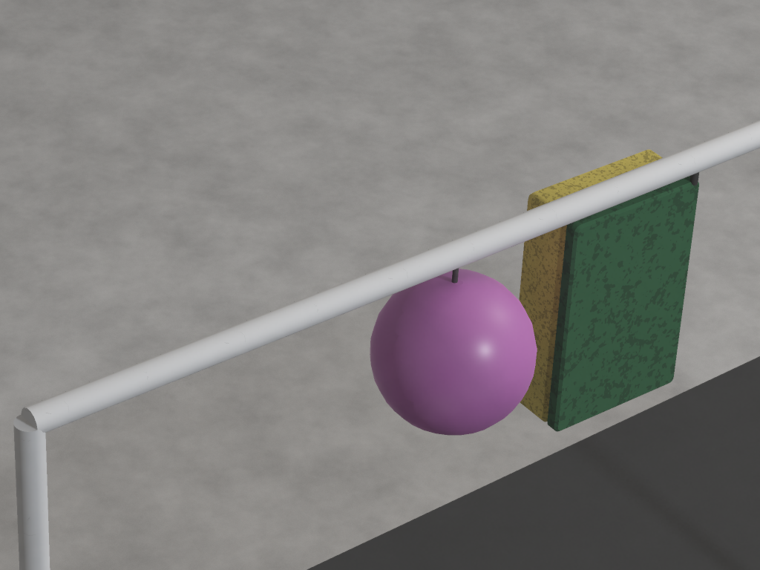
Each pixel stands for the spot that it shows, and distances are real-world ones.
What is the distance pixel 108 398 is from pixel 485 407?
14.1 cm

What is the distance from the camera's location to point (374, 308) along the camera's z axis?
99.09 inches

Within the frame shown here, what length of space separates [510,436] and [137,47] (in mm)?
811

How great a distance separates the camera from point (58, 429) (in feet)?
7.650

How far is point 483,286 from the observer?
2.809 feet

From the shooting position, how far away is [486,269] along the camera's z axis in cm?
258.3

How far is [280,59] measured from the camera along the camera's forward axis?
292.2 centimetres

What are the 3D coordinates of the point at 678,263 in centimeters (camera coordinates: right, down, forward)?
(10.8, -0.8, 92.9)

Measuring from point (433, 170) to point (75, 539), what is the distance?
70.9cm

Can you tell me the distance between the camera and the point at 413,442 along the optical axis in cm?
234.1

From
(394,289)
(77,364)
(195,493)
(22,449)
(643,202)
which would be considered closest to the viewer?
(22,449)

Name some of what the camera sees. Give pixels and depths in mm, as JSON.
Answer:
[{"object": "ball", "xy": [453, 353], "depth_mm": 842}]

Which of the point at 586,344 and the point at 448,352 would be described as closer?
the point at 448,352

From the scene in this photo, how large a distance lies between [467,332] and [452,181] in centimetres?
188.2

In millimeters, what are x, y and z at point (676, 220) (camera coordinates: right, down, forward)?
(106, -23, 916)

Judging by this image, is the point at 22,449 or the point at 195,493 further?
the point at 195,493

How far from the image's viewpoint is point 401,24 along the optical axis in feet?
9.864

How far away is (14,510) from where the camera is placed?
87.89 inches
